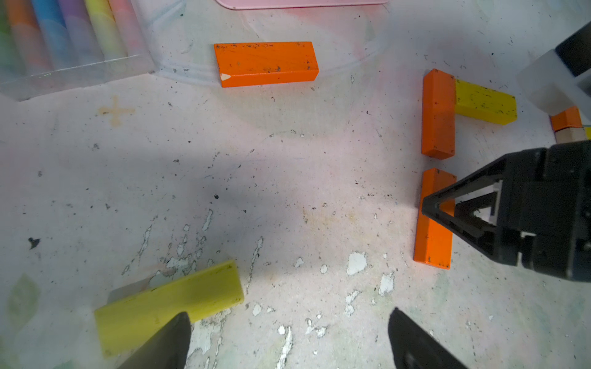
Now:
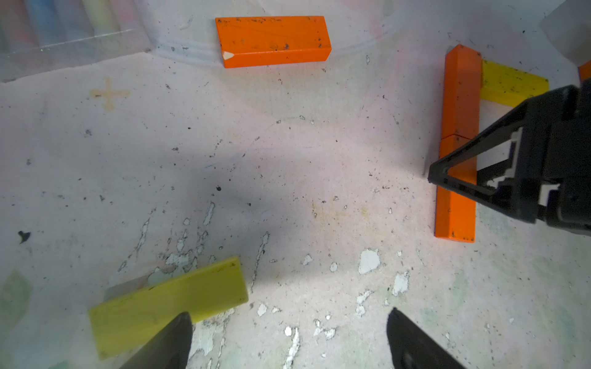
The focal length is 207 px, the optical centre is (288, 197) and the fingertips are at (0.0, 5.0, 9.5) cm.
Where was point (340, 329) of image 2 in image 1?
[330, 327]
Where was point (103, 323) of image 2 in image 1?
[108, 323]
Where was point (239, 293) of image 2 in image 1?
[235, 294]
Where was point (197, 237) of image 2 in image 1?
[196, 242]
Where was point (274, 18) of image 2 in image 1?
[266, 43]
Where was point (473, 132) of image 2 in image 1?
[450, 148]
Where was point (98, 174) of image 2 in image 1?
[104, 184]
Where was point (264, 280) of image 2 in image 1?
[259, 281]
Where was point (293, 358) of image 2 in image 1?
[287, 355]
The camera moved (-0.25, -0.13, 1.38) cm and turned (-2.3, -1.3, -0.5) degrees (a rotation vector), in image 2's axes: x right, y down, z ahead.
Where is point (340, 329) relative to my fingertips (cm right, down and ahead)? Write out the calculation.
Match in image 1: (330, 327)
Lens distortion: small, but non-square pixels can throw off triangulation
Depth ≈ 16.2 cm
Right of the camera ≈ 4.1 cm
Down from the camera ≈ 9.7 cm
Offset = (right, down, depth) − fingertips = (4.1, 9.7, 16.2) − (0.0, 5.0, 9.5) = (4.1, 4.7, 6.7) cm
Is that point where the fingertips would close? no
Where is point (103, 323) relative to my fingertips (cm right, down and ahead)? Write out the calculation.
Match in image 1: (108, 323)
Lens distortion: small
Corrected for the turn = (108, 323) rotated by (2.3, 1.3, 0.5) degrees = (119, 308)
Shift in x = 119 − 103 = 16 px
Pixels from centre = 119 − 288 = -169 px
Depth = (focal length × move right − pixels from centre × move ahead) ÷ shift = (207 × (-0.25) − (-169) × 1.38) ÷ 16 = (-51.75 − (-233.22)) ÷ 16 = 181.47 ÷ 16 = 11.3 cm
Right of the camera ≈ -10.1 cm
Down from the camera ≈ 6.4 cm
Offset = (right, down, depth) − fingertips = (-10.1, 6.4, 11.3) − (0.0, 5.0, 9.5) = (-10.1, 1.4, 1.8) cm
Is that point where the fingertips would close? no
